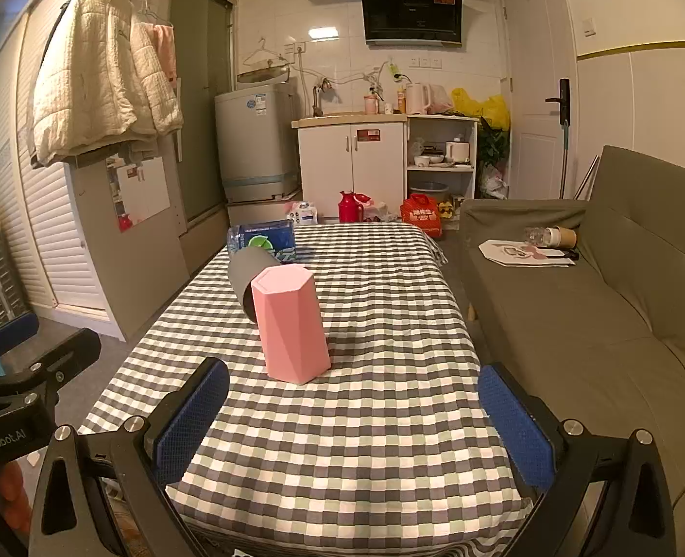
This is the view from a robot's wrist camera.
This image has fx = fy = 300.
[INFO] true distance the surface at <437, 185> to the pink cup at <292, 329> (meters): 2.1
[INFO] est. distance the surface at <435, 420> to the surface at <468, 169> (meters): 2.0
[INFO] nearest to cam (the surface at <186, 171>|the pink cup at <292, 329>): pink cup at <292, 329>
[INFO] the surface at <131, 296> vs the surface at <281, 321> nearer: surface at <281, 321>
